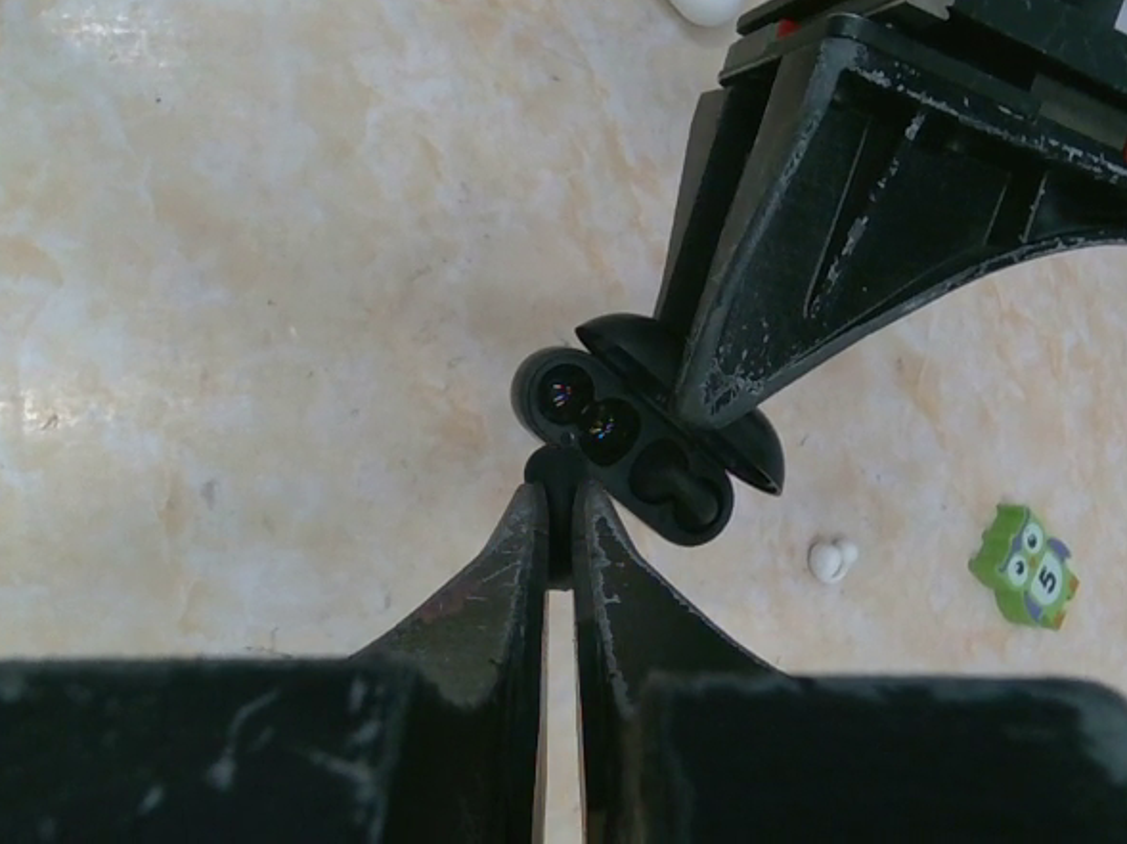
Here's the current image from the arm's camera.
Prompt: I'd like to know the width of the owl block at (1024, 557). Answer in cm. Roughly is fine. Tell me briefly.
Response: The true width of the owl block at (1024, 557) is 7 centimeters.

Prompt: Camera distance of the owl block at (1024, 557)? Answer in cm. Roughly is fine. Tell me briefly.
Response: The owl block at (1024, 557) is at a depth of 48 centimeters.

